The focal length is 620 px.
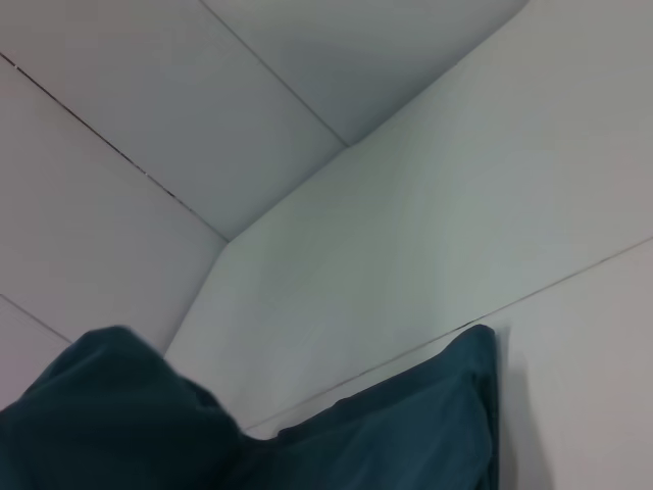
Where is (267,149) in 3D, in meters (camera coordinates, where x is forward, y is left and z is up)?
(1.122, 0.117, 0.180)

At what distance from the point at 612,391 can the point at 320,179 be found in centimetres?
80.8

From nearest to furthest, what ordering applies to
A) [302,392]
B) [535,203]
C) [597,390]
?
[597,390]
[535,203]
[302,392]

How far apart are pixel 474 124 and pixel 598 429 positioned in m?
0.49

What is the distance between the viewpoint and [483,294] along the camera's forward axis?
49.2 centimetres

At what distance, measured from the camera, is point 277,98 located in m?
1.04

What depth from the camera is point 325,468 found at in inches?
18.75

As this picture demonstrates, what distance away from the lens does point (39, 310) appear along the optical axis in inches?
39.52

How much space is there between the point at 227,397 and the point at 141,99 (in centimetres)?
59.5

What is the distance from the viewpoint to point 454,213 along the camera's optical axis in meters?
0.63

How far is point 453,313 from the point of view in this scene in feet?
1.66

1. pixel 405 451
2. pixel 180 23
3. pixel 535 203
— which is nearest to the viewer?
pixel 405 451

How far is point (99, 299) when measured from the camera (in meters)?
1.08

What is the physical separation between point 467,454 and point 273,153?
2.729 ft

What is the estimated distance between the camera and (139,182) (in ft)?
3.98

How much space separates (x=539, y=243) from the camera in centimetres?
48.1

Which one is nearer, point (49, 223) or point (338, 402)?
point (338, 402)

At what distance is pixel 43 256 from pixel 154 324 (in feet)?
0.74

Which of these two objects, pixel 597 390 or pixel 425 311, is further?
pixel 425 311

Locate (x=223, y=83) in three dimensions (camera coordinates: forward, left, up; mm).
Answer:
(1046, 182, 278)

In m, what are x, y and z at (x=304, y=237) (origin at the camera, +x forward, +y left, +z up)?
(0.965, 0.043, 0.017)

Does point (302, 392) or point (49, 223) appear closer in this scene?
point (302, 392)

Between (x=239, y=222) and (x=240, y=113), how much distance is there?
26.2cm
